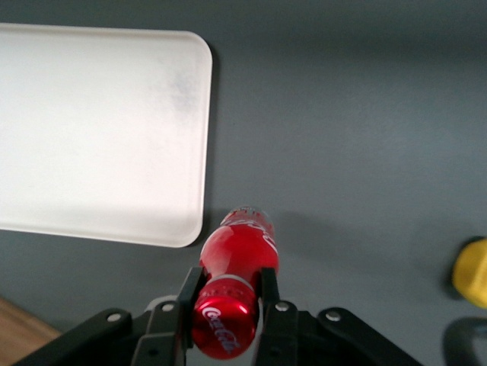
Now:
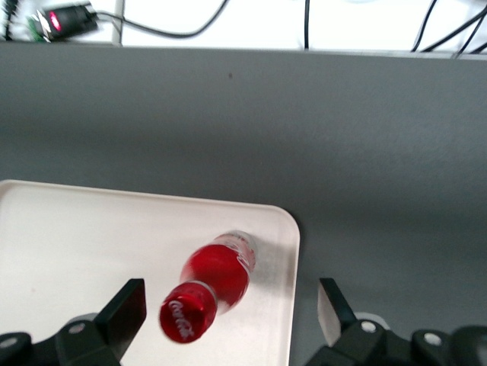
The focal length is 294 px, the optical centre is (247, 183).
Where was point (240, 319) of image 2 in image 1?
[164, 140]
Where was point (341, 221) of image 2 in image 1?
[251, 48]
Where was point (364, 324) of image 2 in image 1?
on the gripper
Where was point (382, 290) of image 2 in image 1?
[287, 109]
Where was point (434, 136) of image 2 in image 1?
out of view
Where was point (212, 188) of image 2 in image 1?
[135, 23]
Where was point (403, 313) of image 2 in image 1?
[305, 128]
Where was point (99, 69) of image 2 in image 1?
out of view
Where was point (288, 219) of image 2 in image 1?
[203, 48]
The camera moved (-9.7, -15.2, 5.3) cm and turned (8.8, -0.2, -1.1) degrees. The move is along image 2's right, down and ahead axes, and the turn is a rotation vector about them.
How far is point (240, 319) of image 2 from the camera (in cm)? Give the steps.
Same point in image 1: (164, 140)
Lens distortion: small
With the camera's turn undone = (164, 140) rotated by (-8.8, 0.2, 1.1) degrees = (166, 184)
Disparity in y = 184 − 319 = -135 px
Pixels from centre = 184 − 183 = 1 px
Depth = (focal length × move down − pixels from centre × move ahead) / disparity = (294 × (-15.2) − 1 × 5.3) / (-135) = (-4468.8 − 5.3) / (-135) = -4474.1 / (-135) = 33.1 cm
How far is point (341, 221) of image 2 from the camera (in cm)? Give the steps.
Same point in image 1: (251, 48)
Lens distortion: small
With the camera's turn undone = (251, 48) rotated by (-8.8, 0.2, 1.1) degrees = (254, 100)
Disparity in y = 100 − 221 = -121 px
Pixels from centre = 100 − 183 = -83 px
Depth = (focal length × move down − pixels from centre × move ahead) / disparity = (294 × (-15.2) − (-83) × 5.3) / (-121) = (-4468.8 − (-439.9)) / (-121) = -4028.9 / (-121) = 33.3 cm
